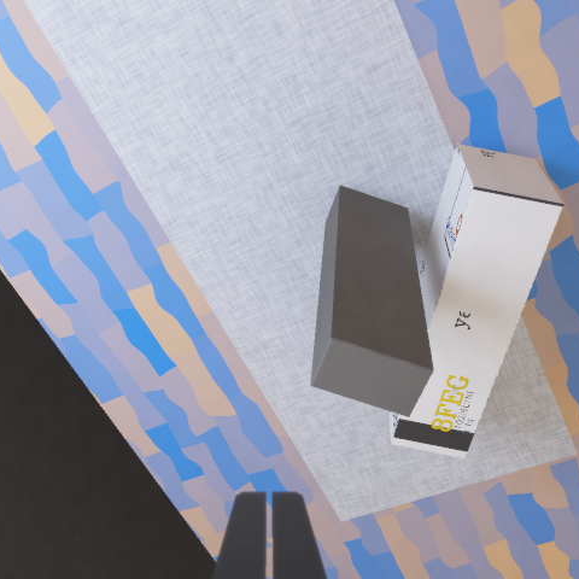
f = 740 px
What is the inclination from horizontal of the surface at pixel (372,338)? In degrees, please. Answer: 90 degrees
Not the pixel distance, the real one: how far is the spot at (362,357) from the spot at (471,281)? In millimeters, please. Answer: 134 mm
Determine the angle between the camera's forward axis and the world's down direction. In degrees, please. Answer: 29 degrees
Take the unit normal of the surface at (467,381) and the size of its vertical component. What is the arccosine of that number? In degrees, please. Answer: 0 degrees
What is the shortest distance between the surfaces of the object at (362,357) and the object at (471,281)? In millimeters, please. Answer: 19 mm
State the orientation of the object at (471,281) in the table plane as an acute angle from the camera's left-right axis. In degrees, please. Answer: 80 degrees
